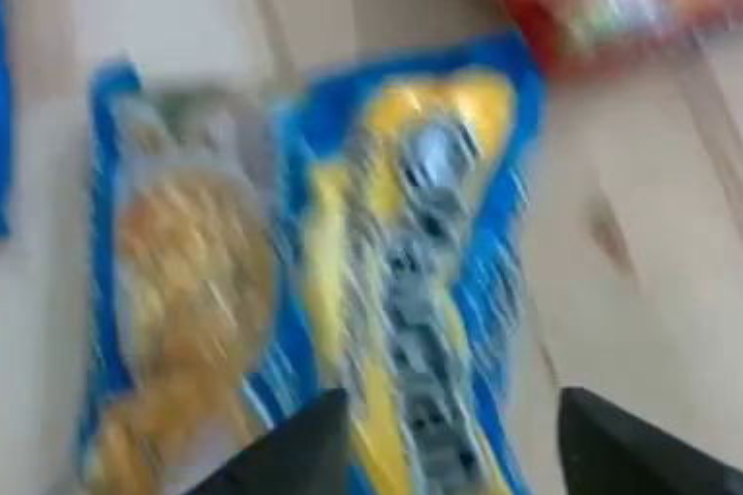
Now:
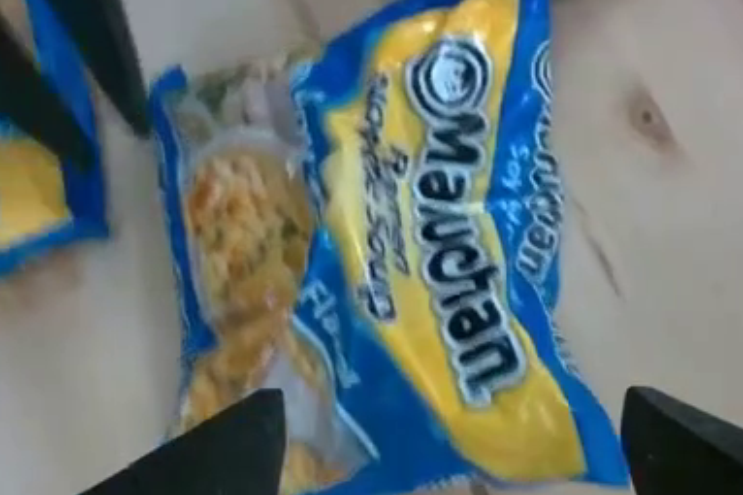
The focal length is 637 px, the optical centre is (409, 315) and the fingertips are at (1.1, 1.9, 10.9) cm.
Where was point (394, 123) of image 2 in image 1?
[377, 189]
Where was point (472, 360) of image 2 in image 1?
[427, 454]
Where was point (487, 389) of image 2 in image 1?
[441, 486]
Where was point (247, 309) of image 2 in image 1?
[179, 358]
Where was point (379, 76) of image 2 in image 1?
[369, 137]
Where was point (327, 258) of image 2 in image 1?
[294, 324]
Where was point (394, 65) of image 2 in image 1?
[386, 129]
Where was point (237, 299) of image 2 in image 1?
[169, 344]
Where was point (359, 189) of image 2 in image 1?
[337, 254]
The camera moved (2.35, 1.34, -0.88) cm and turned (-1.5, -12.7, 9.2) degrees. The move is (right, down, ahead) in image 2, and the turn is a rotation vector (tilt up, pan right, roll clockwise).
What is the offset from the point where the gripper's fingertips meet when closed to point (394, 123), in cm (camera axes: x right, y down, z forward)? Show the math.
In image 1: (377, 189)
Lens distortion: small
With the camera's turn undone = (377, 189) rotated by (1.5, 12.7, -9.2) degrees = (497, 166)
Parallax in x = 497 - 394 = 103 px
Pixels from centre = 497 - 409 = 88 px
Depth = (focal length * move right - pixels from centre * move ahead) / parallax = (637 * 2.35 - 88 * (-0.88)) / 103 = (1496.95 - (-77.44)) / 103 = 1574.39 / 103 = 15.3 cm
Right of the camera = (x - centre x) * depth / focal length = (394 - 409) * 15.3 / 637 = -0.4 cm
Down from the camera = (y - centre y) * depth / focal length = (123 - 315) * 15.3 / 637 = -4.6 cm
From the fingertips = (right, down, depth) - fingertips = (-0.4, -4.6, 15.3) - (1.1, 1.9, 10.9) = (-1.5, -6.5, 4.4) cm
Between the fingers? no
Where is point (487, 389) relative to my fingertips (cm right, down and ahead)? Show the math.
In image 1: (441, 486)
Lens distortion: small
With the camera's turn undone = (441, 486) rotated by (1.5, 12.7, -9.2) degrees = (612, 456)
Parallax in x = 612 - 487 = 125 px
Pixels from centre = 612 - 409 = 203 px
Depth = (focal length * move right - pixels from centre * move ahead) / parallax = (637 * 2.35 - 203 * (-0.88)) / 125 = (1496.95 - (-178.64)) / 125 = 1675.59 / 125 = 13.4 cm
Right of the camera = (x - centre x) * depth / focal length = (487 - 409) * 13.4 / 637 = 1.6 cm
Down from the camera = (y - centre y) * depth / focal length = (389 - 315) * 13.4 / 637 = 1.6 cm
From the fingertips = (right, down, depth) - fingertips = (1.6, 1.6, 13.4) - (1.1, 1.9, 10.9) = (0.5, -0.3, 2.5) cm
Between the fingers? no
